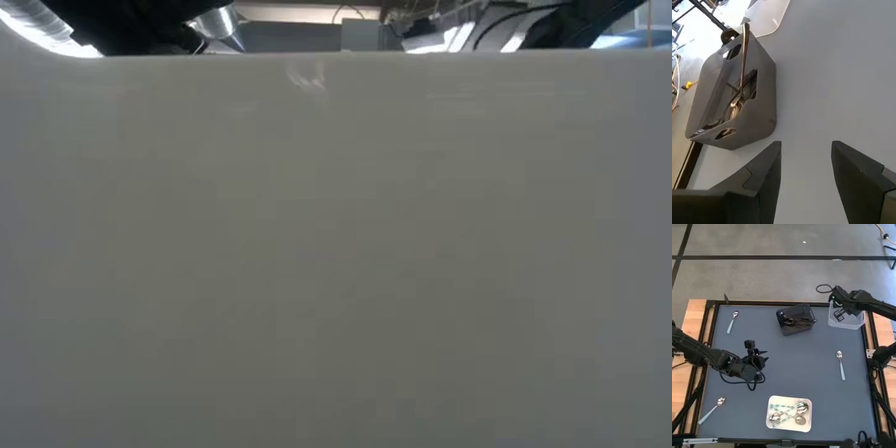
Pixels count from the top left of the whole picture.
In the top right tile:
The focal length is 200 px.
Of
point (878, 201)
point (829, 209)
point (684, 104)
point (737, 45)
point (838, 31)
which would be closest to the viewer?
point (878, 201)

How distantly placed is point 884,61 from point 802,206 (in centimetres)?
21.8

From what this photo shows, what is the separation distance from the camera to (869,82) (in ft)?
0.896

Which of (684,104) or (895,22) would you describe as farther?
(684,104)

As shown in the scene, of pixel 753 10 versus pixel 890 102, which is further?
pixel 753 10

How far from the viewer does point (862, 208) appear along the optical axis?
0.071 m

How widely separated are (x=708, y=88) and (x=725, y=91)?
0.044m

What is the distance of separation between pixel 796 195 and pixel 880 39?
249 millimetres

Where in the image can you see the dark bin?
(732, 92)

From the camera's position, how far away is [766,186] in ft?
0.214

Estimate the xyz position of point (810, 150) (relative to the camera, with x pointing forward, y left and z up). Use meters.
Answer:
(0.279, -0.037, -0.052)

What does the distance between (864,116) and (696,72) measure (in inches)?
121.03

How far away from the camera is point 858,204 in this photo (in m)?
0.074

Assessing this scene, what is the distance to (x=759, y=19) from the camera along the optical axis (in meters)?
0.455

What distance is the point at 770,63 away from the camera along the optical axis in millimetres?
398

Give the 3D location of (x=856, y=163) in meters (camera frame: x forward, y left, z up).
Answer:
(0.076, -0.027, -0.020)

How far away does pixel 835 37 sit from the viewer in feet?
1.156

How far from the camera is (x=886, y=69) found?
0.875 feet
